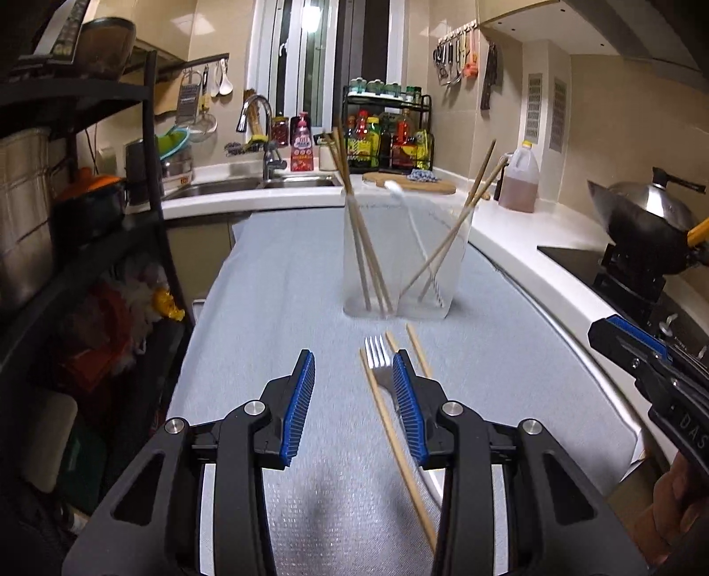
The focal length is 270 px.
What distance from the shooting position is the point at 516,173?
2.345 feet

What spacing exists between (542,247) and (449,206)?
33.5 centimetres

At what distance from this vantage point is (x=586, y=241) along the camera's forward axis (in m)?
0.591

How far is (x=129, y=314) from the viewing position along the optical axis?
0.579 m

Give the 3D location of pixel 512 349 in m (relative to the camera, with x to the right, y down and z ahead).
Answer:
(0.198, 0.078, 0.295)

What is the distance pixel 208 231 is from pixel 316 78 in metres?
0.968

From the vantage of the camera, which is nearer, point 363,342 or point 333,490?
point 333,490

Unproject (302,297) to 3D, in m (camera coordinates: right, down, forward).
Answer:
(-0.073, 0.014, 0.375)

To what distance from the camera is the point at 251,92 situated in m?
0.991

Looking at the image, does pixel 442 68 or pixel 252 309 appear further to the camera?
pixel 442 68

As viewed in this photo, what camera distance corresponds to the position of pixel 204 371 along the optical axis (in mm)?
246

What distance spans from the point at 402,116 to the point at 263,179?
2.259 feet

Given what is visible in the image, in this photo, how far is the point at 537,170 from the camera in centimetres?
70.6

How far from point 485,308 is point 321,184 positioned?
34.69 inches

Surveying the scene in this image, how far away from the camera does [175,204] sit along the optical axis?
67.3 cm

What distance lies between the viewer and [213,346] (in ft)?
0.916

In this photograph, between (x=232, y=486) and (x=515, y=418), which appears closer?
(x=232, y=486)

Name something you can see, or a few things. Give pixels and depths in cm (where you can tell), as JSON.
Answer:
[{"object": "grey mat", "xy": [275, 310], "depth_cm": 34.8}, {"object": "oil jug", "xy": [518, 181], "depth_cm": 72.0}, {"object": "white spoon", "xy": [394, 188], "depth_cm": 28.6}, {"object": "black rack", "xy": [146, 221], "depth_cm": 58.0}, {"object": "sink", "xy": [248, 186]}, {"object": "metal fork", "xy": [377, 354], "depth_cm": 28.8}]
